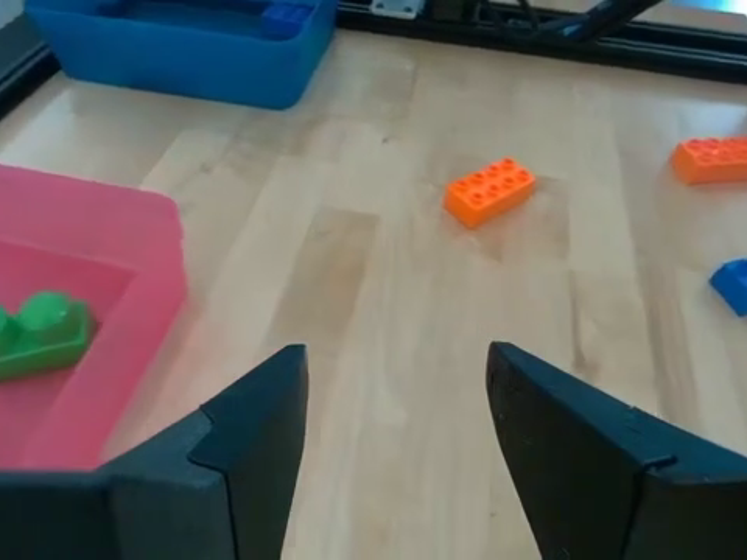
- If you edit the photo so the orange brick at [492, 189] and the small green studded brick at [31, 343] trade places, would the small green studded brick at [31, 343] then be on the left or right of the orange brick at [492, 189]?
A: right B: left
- A: right
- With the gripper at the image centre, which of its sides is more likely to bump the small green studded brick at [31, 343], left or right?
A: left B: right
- A: left
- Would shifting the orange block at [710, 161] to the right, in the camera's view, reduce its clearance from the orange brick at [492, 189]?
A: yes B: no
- B: no
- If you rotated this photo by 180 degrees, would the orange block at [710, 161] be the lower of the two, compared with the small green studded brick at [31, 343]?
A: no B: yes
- B: yes
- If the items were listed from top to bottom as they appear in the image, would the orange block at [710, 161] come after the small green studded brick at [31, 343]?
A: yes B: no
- B: no
